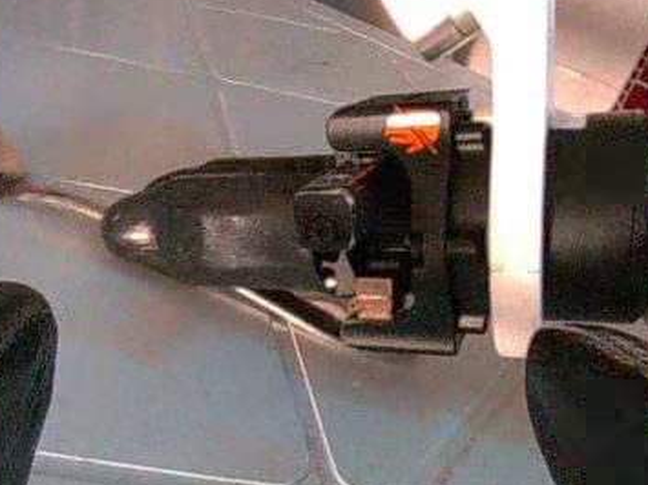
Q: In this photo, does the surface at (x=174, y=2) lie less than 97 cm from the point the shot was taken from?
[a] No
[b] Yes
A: b
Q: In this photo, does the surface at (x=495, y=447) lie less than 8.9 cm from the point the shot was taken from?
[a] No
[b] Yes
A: a
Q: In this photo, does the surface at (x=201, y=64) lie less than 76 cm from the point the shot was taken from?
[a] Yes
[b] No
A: a
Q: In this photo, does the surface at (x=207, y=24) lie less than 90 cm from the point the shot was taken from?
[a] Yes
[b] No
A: a
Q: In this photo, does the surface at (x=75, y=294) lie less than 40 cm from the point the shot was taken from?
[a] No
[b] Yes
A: b
